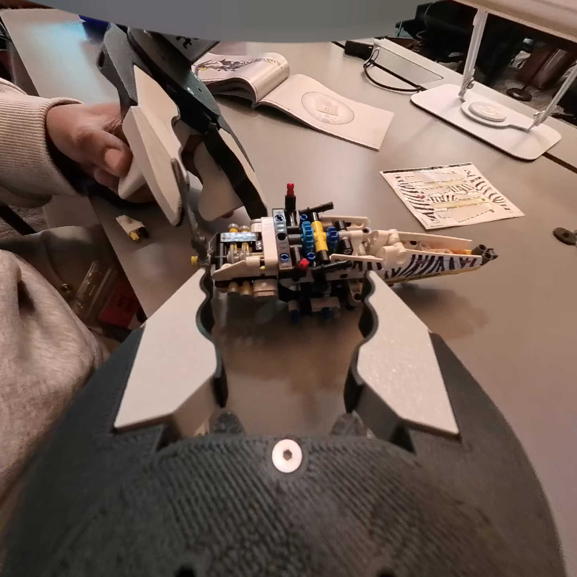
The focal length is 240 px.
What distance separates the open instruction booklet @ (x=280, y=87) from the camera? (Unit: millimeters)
I'd say 375 millimeters.
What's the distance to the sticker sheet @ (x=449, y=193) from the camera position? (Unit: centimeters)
Estimated at 29.8 centimeters.
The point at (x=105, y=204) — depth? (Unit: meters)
That's 0.229 meters.
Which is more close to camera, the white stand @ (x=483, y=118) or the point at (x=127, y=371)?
The nearer one is the point at (x=127, y=371).
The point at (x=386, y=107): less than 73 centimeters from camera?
yes
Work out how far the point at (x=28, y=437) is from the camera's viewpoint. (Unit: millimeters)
Maybe 143 millimeters.
